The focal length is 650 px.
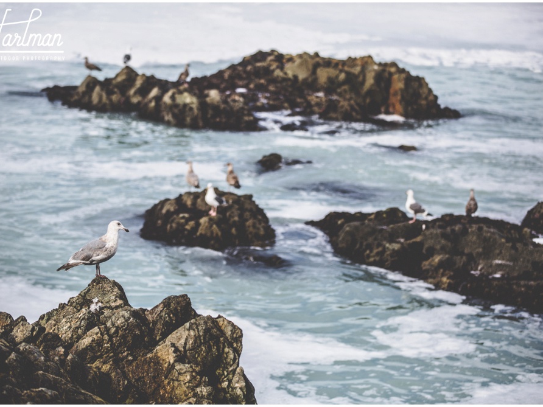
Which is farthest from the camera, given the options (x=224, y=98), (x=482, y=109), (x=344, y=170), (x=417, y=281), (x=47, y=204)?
(x=482, y=109)

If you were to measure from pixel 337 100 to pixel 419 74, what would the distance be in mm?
14167

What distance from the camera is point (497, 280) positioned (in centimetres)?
1129

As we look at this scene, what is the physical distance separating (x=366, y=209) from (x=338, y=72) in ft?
51.8

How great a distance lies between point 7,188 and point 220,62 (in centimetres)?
2371

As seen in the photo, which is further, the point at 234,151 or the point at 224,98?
the point at 224,98

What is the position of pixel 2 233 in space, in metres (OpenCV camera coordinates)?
(-5.92, 0.67, 14.16)

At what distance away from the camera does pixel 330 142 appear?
2396cm

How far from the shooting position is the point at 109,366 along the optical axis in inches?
207

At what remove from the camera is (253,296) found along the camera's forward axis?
11.2m

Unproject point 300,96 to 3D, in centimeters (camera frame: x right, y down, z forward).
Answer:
(133, -494, 2992)

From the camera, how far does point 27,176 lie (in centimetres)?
1858

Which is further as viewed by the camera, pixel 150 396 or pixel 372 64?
pixel 372 64

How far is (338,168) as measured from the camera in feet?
66.4

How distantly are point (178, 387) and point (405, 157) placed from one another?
18.2 metres

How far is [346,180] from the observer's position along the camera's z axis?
18.9 meters

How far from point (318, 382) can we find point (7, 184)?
12377mm

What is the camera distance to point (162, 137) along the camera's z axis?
24.2m

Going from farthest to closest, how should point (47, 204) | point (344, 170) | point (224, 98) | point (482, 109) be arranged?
point (482, 109), point (224, 98), point (344, 170), point (47, 204)

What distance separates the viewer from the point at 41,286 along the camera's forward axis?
11.5 meters

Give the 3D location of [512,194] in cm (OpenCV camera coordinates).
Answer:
(683, -24, 1850)

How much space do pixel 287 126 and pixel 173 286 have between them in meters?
15.1

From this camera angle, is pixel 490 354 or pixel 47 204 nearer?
pixel 490 354
